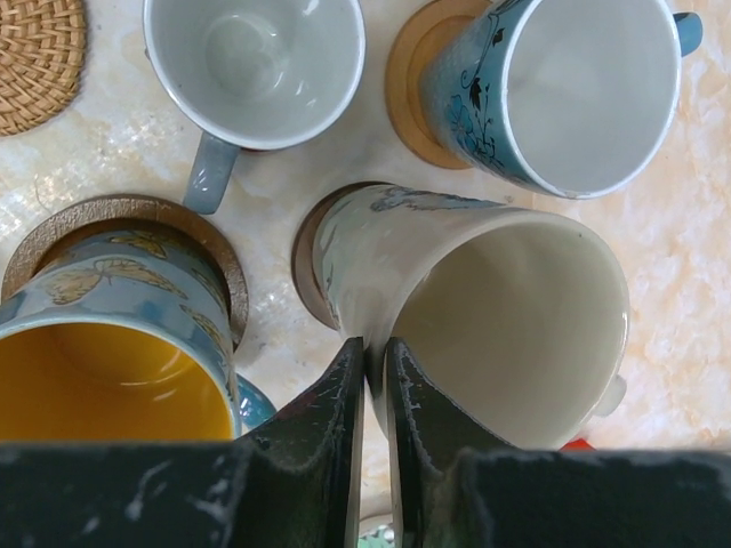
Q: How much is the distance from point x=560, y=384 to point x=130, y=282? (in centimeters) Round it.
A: 15 cm
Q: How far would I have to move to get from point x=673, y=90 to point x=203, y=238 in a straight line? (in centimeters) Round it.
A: 22 cm
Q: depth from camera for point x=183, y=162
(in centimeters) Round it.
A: 25 cm
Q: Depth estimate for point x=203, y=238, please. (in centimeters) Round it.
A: 25 cm
